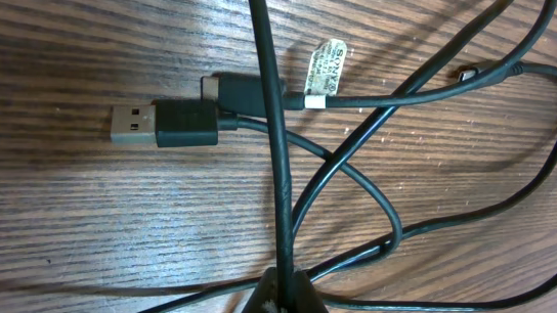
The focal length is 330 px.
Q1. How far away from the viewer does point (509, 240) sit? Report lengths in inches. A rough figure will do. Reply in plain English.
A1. I'd estimate 8 in.

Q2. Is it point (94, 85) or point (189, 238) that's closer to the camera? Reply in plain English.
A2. Point (94, 85), by the look of it.

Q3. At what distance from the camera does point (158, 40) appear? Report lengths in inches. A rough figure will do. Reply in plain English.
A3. It's about 4 in away.

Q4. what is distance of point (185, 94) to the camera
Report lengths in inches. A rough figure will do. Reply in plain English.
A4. Depth: 4 in.

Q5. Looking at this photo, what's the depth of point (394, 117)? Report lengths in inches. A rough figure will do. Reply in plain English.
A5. Its depth is about 6 in.

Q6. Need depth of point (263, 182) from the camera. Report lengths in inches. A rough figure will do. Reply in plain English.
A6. Estimated at 5 in.

